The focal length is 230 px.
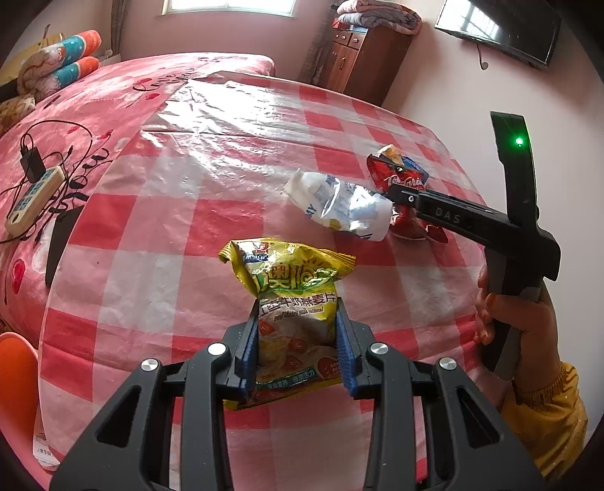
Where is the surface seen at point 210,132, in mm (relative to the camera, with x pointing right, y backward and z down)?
(-104, -235, -134)

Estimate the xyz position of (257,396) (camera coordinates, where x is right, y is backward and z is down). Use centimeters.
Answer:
(-1.9, -9.1, 7.0)

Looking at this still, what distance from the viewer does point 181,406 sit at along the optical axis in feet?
0.30

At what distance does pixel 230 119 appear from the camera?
26.1 centimetres

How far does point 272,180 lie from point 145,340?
169mm

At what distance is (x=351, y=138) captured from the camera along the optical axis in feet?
1.01

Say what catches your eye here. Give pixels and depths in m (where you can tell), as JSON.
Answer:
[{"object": "yellow oatmeal bag", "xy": [295, 302], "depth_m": 0.102}, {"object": "power strip", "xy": [30, 199]}]

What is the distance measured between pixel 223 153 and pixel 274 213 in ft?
0.31

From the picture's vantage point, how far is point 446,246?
226mm

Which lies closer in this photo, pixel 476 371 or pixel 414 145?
pixel 476 371

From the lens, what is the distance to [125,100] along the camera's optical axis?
463mm

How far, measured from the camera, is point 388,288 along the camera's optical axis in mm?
174

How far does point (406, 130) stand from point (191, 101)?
1.355 feet

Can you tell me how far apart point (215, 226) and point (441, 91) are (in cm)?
126.0

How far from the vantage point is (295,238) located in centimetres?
17.9

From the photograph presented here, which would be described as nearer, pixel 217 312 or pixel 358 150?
pixel 217 312

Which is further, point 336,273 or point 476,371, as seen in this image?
point 476,371

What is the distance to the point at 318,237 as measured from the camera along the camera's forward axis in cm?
18.5
